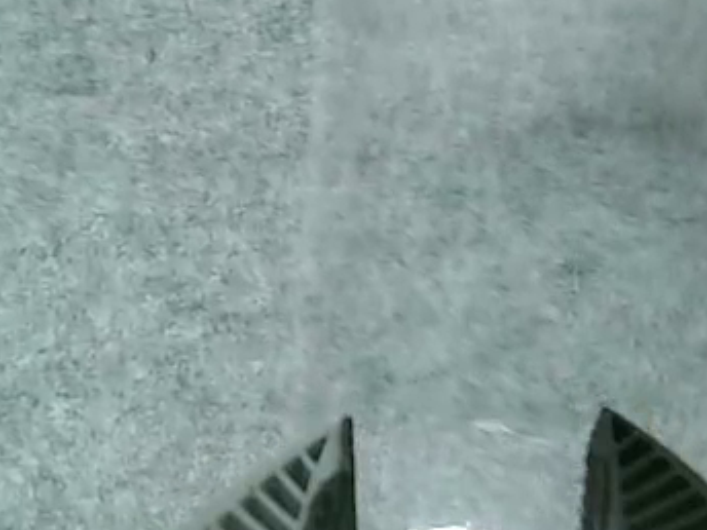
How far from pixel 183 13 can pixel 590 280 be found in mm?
135

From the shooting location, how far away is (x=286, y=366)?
261 millimetres

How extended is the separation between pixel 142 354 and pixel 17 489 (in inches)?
2.20

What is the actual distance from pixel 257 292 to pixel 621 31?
12.1 cm

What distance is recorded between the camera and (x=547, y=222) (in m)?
0.24

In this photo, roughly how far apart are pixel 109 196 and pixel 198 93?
3.9cm

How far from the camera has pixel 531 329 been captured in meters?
0.25

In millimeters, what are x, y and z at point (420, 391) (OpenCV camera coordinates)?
(18, 35, 252)

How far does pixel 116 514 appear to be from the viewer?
27.2cm

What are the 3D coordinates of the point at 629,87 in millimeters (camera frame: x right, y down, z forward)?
(72, -47, 240)

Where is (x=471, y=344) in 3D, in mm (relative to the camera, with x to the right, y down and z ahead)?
(32, 21, 249)

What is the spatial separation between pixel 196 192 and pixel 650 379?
0.444 ft

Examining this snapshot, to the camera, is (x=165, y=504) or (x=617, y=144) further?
(x=165, y=504)

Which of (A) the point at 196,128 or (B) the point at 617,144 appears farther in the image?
(A) the point at 196,128

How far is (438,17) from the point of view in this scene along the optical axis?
251mm

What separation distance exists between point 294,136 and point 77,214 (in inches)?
2.67

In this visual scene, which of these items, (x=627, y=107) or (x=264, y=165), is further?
(x=264, y=165)

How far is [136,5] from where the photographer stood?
0.27 meters

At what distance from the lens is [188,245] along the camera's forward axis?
26.7 cm

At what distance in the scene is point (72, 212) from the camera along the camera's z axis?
27.5cm

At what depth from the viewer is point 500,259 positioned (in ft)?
0.81
